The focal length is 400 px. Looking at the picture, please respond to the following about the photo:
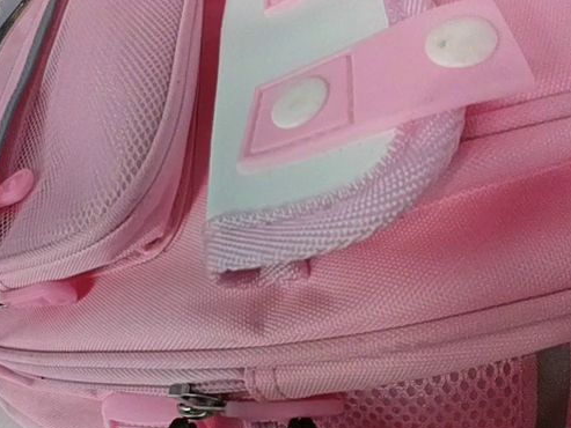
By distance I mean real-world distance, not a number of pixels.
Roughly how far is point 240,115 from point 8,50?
15.4 centimetres

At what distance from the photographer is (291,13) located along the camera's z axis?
101 millimetres

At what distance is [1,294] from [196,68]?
0.100m

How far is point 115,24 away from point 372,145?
108 millimetres

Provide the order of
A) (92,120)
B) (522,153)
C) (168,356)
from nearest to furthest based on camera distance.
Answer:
(522,153), (168,356), (92,120)

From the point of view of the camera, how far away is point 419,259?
0.079m

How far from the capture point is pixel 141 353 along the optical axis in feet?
0.315

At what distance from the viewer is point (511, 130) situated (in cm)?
7.3

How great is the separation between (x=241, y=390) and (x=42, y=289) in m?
0.072

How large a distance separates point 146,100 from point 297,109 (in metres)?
0.047

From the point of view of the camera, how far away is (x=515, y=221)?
74 mm

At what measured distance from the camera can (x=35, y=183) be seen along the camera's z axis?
119mm

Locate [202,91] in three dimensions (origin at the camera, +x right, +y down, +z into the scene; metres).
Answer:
(-0.024, -0.036, 0.112)

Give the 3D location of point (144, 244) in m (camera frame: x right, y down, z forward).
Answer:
(-0.039, 0.008, 0.105)

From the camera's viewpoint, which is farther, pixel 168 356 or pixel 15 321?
pixel 15 321

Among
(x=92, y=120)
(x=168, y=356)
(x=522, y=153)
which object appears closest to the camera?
(x=522, y=153)

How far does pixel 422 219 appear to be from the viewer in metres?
0.082

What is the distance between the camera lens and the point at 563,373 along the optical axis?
0.077m

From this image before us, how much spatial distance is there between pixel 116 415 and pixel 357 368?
0.073 metres

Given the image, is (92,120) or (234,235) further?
(92,120)

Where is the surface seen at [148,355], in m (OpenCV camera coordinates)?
(-0.035, 0.037, 0.095)

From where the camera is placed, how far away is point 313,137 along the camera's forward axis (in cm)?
8.2

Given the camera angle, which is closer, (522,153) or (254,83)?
(522,153)
